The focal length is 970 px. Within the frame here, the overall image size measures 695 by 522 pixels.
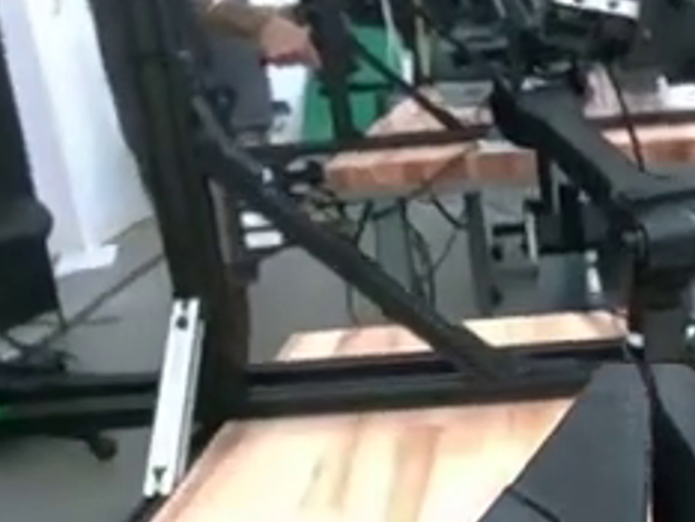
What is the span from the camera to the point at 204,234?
789 mm

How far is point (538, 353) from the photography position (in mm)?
812

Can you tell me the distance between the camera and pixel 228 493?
0.713 meters

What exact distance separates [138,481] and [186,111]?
11.02 inches

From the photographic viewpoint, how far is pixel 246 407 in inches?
32.85

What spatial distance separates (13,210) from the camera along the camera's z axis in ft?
10.002

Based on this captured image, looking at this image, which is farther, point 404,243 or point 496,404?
point 404,243

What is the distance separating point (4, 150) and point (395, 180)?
2093 millimetres

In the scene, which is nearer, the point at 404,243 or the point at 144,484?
the point at 144,484

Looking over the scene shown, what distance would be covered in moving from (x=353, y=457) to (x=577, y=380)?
185 mm

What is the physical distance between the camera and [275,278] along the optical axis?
2038 mm

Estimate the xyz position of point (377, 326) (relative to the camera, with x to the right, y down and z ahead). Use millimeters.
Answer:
(33, 63, 959)

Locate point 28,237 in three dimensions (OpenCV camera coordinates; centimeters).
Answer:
(-85.4, -6.8, 294.1)

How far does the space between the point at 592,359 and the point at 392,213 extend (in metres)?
1.131

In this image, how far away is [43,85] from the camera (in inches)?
155.75

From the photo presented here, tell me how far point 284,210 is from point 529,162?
3.483ft

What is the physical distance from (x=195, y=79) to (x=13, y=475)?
239.5cm

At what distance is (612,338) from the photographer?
0.822 m

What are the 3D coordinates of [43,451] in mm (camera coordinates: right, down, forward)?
(-840, 545, 3030)

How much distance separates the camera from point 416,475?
689 mm
